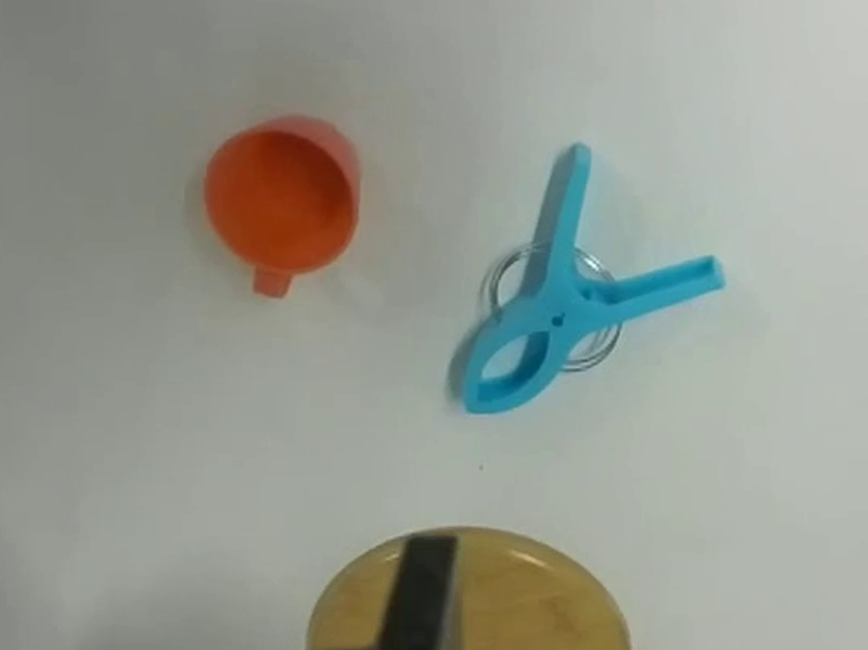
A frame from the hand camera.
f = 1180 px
[request] Which side of the frame, left or right, would you cut away to lose the orange cup while keeping the blue clamp?
[a] left
[b] right
[reply] a
[request] Would it be a mistake to describe the blue clamp as being to the left of the orange cup in this photo?
[a] yes
[b] no
[reply] a
